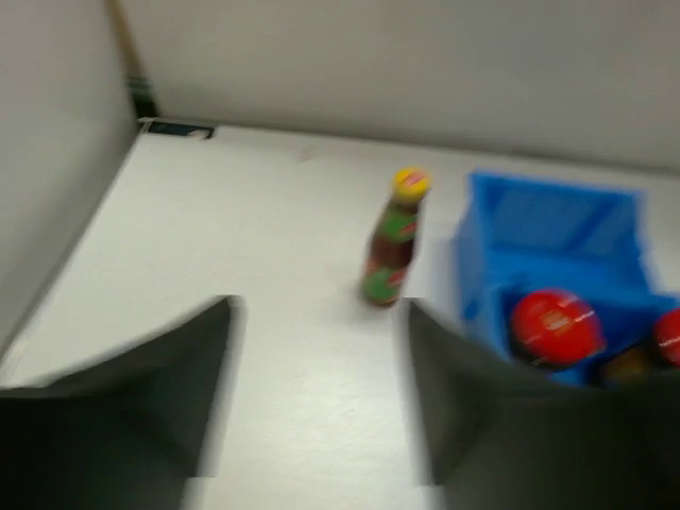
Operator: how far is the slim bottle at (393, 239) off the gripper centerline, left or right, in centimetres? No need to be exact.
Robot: Approximately 6 cm to the right.
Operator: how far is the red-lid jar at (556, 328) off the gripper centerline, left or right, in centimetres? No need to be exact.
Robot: Approximately 19 cm to the right.
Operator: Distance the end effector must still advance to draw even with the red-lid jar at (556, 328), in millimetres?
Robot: Around 90 mm to go.
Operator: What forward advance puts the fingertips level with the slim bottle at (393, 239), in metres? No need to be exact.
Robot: Something like 0.19 m.
